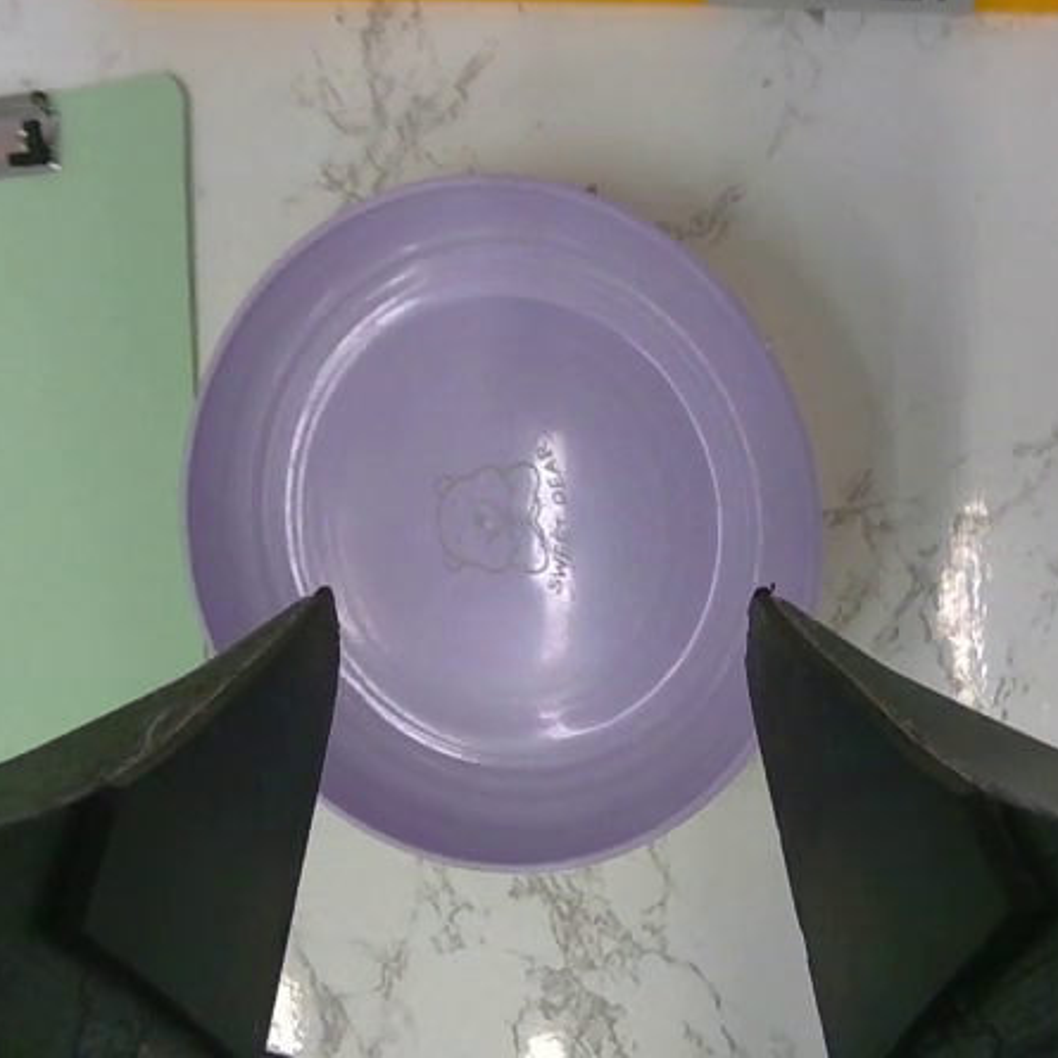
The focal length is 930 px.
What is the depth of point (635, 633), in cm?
28.4
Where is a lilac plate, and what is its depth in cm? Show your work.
Pixel: (490, 417)
Edge pixels: (305, 239), (710, 796)
Size in pixels = √((710 − 305)² + (796 − 239)²) = 689 px
Physical size ≈ 19.6 cm
Depth = focal length × physical size ÷ size in pixels = 930 × 19.6 ÷ 689 = 26.5 cm
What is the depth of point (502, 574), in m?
0.289
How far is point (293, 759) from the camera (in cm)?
12.3
